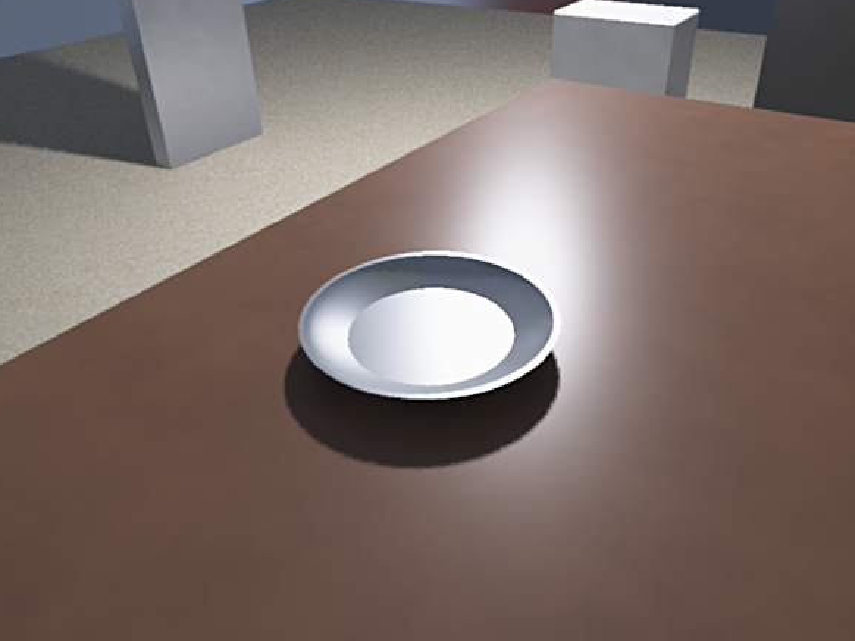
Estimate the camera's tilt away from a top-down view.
56°
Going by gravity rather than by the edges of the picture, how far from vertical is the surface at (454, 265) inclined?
59°
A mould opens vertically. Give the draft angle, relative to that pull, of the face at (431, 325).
90°
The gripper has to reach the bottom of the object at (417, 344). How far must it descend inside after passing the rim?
1 cm
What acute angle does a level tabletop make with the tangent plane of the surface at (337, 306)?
27°
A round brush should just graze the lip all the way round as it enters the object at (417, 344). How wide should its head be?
13 cm
